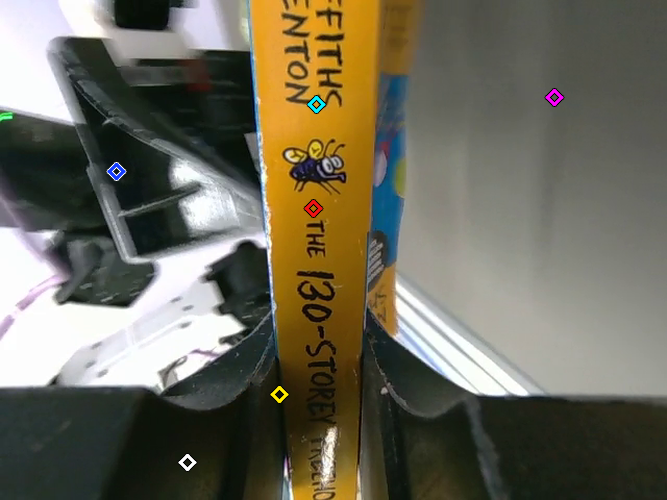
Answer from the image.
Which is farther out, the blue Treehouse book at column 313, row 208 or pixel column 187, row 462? blue Treehouse book at column 313, row 208
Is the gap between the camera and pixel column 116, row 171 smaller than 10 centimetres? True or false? false
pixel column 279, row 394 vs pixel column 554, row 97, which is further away pixel column 554, row 97
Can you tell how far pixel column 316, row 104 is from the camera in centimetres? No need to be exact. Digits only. 7
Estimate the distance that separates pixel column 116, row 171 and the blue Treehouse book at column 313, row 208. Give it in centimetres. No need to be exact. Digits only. 14
